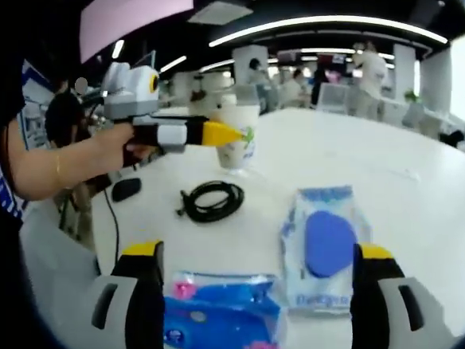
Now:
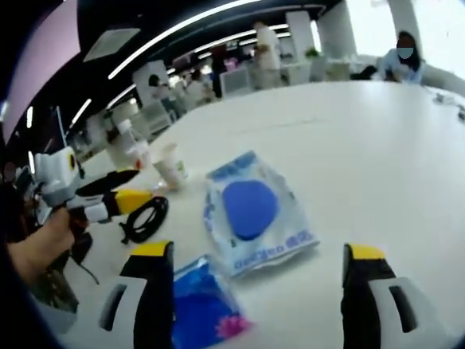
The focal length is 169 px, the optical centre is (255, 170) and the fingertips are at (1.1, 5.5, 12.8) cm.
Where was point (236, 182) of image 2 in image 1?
[324, 212]
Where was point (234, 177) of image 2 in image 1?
[324, 205]
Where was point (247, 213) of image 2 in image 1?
[325, 249]
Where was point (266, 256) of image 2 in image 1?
[330, 303]
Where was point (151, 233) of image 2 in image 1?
[215, 219]
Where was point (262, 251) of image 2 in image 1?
[327, 295]
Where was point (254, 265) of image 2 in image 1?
[316, 307]
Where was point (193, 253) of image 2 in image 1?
[256, 266]
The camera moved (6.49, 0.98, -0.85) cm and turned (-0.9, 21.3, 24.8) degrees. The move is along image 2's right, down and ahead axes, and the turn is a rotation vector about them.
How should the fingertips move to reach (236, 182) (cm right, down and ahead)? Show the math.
In image 1: (324, 212)
Lens distortion: too large to triangulate
Depth by eye: about 27.9 cm
Right of the camera: about -3.3 cm
Down from the camera: about 2.0 cm
Offset = (right, down, depth) - fingertips = (-3.3, 2.0, 27.9) - (1.1, 5.5, 12.8) = (-4.4, -3.5, 15.1) cm
Would closing now pinch that exact spot? no
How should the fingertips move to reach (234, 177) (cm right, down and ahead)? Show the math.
In image 1: (324, 205)
Lens distortion: too large to triangulate
Depth by eye: about 29.8 cm
Right of the camera = (x - centre x) * depth / focal length = (234 - 255) * 29.8 / 169 = -3.7 cm
Down from the camera = (y - centre y) * depth / focal length = (177 - 170) * 29.8 / 169 = 1.2 cm
Offset = (right, down, depth) - fingertips = (-3.7, 1.2, 29.8) - (1.1, 5.5, 12.8) = (-4.8, -4.3, 17.0) cm
Would closing now pinch that exact spot? no
